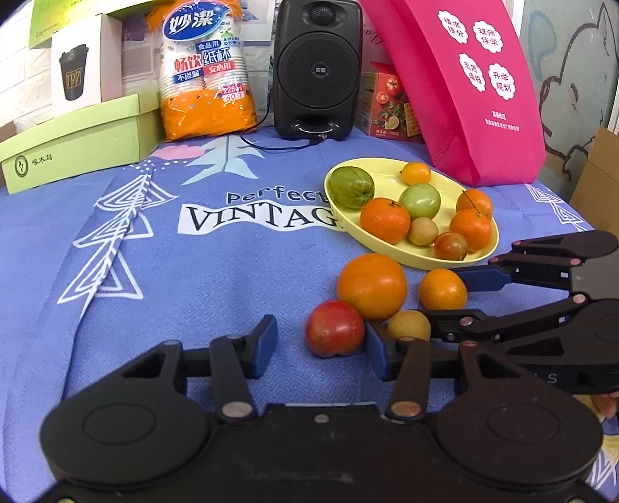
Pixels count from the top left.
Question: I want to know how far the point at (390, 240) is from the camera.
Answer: 22.5 centimeters

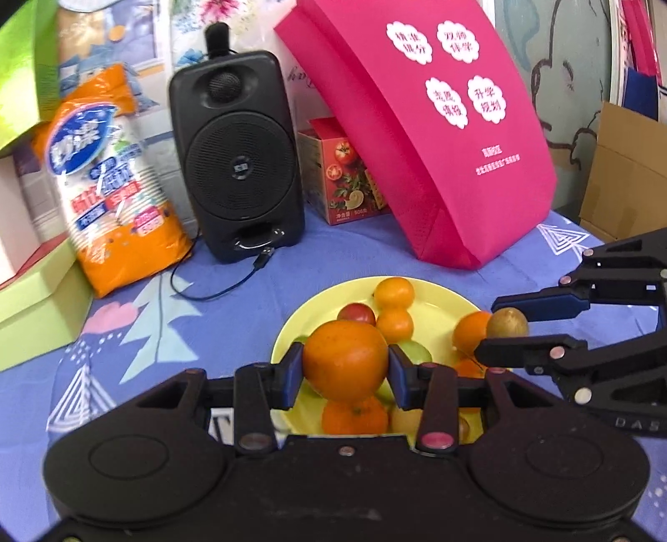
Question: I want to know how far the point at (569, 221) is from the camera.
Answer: 39.3 centimeters

